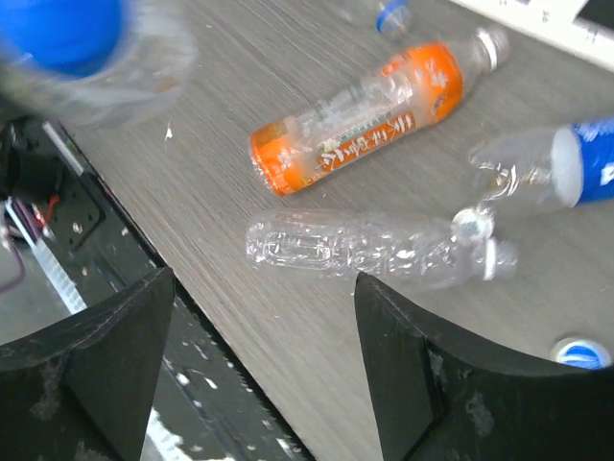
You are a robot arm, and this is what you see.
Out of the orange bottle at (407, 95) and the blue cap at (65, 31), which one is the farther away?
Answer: orange bottle
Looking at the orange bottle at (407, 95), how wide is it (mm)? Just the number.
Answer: 55
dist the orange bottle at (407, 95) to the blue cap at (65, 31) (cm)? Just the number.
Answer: 28.2
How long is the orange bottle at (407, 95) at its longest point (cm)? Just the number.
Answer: 21.6
